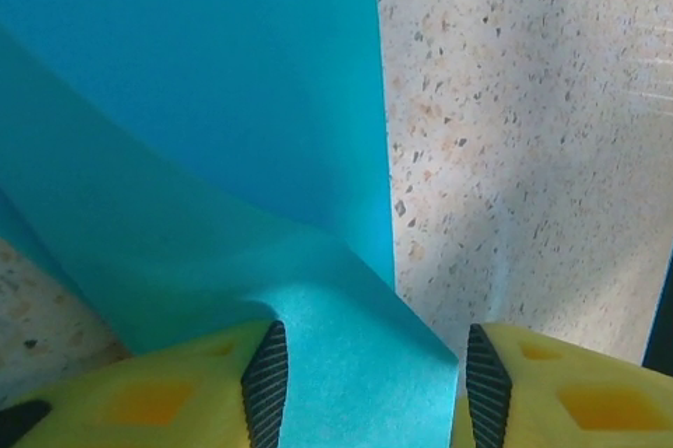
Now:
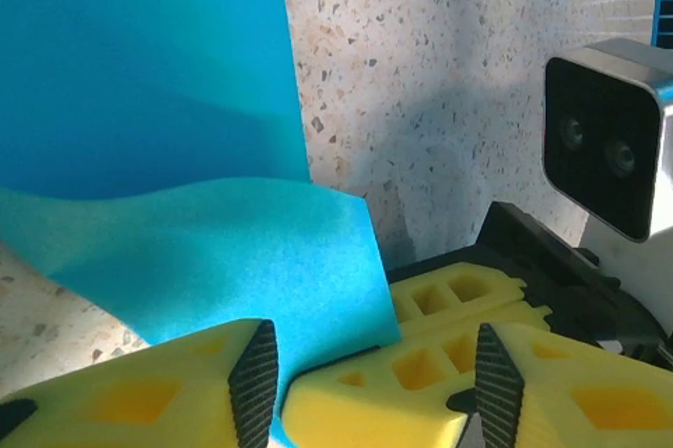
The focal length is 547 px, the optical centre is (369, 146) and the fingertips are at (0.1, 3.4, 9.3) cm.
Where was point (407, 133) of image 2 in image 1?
[481, 214]
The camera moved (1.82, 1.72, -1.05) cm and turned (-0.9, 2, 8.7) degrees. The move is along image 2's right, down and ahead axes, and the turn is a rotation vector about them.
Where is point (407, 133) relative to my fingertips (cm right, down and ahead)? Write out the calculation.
In image 1: (481, 214)
Lens distortion: small
With the camera's turn undone = (481, 214) rotated by (0.9, -2, -8.7) degrees = (469, 189)
Parallax in x = 469 − 407 = 62 px
Pixels from centre = 469 − 369 = 100 px
Depth = (focal length × move right − pixels from centre × move ahead) ÷ parallax = (547 × 1.82 − 100 × (-1.05)) ÷ 62 = (995.54 − (-105)) ÷ 62 = 1100.54 ÷ 62 = 17.8 cm
Right of the camera = (x − centre x) × depth ÷ focal length = (407 − 369) × 17.8 ÷ 547 = 1.2 cm
Down from the camera = (y − centre y) × depth ÷ focal length = (133 − 146) × 17.8 ÷ 547 = -0.4 cm
From the fingertips = (right, down, depth) − fingertips = (1.2, -0.4, 17.8) − (0.1, 3.4, 9.3) = (1.1, -3.8, 8.5) cm
Between the fingers? no
